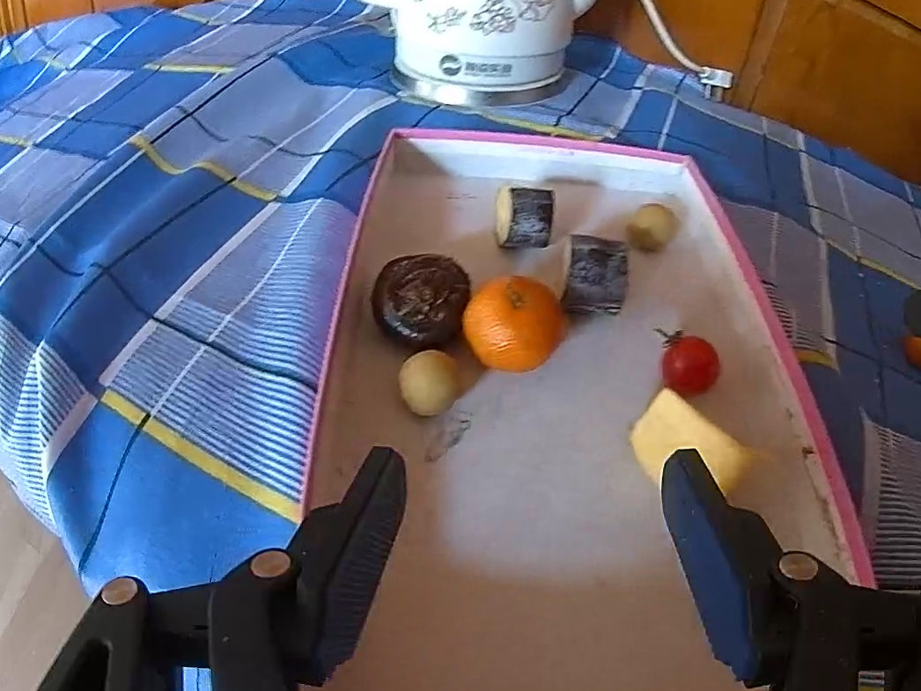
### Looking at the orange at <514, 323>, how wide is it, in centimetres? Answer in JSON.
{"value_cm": 3.8}

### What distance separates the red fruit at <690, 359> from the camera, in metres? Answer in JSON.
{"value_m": 0.217}

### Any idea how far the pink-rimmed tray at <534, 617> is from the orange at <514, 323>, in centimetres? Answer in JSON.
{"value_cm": 10.7}

